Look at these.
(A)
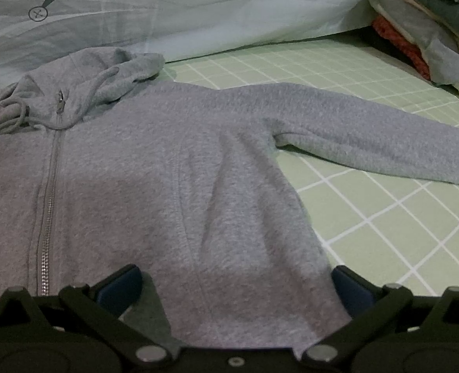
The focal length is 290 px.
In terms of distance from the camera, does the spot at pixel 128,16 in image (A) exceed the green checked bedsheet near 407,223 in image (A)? yes
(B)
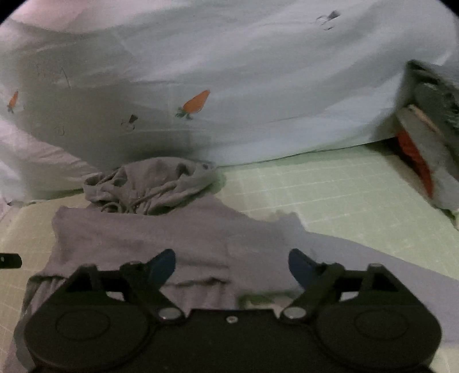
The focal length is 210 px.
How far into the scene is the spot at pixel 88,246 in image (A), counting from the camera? 16.1 cm
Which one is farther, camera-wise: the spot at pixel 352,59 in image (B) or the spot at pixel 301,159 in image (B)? the spot at pixel 301,159 in image (B)
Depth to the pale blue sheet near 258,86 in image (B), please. 30.8 cm
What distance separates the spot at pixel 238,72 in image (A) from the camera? 36.3 cm
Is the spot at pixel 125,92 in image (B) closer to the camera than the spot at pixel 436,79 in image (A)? yes
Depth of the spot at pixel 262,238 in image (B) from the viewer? 28.3 cm
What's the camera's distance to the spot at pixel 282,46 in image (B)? 25.9 cm
